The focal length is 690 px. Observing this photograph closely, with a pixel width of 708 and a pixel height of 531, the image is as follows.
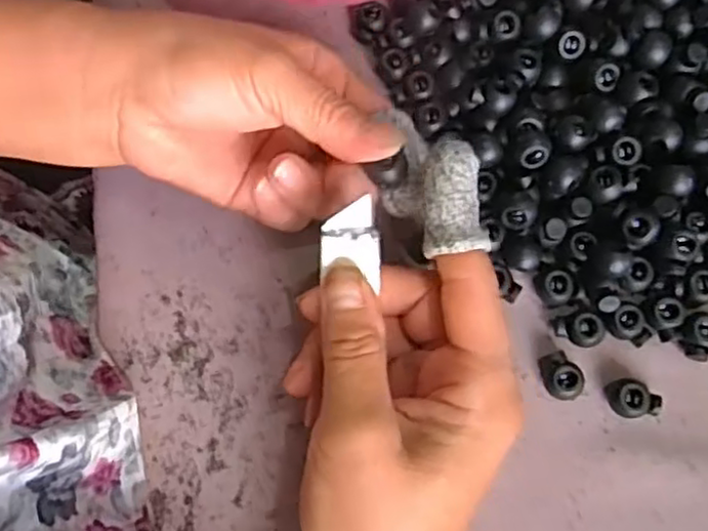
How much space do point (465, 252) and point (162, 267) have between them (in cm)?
14.7

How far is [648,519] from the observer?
277mm

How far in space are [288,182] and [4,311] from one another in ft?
0.369

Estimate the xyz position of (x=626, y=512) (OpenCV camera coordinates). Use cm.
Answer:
(10.8, 9.8, 27.8)

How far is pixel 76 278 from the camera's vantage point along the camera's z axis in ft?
1.116

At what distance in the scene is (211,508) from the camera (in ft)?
0.936

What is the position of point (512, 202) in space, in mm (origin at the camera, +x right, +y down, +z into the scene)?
(65, -26, 286)

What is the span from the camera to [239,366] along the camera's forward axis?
29.8 cm

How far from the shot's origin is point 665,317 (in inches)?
11.11

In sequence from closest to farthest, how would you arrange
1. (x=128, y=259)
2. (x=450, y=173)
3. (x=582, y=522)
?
(x=450, y=173) → (x=582, y=522) → (x=128, y=259)

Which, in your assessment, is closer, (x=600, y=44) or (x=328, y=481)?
(x=328, y=481)

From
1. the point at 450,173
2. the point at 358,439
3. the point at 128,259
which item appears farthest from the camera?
the point at 128,259

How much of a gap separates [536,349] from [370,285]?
0.310 feet

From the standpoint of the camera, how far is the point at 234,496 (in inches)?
11.27

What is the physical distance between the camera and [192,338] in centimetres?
30.2

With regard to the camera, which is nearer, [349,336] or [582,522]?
[349,336]

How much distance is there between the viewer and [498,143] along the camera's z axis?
0.984ft

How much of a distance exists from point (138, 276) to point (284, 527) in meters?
0.126

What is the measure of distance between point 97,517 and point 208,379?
69 mm

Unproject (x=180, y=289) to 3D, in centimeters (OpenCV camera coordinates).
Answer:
(-7.7, 1.1, 30.7)

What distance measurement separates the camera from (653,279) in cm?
28.7

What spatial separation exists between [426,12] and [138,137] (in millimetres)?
140

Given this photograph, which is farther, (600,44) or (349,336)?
(600,44)
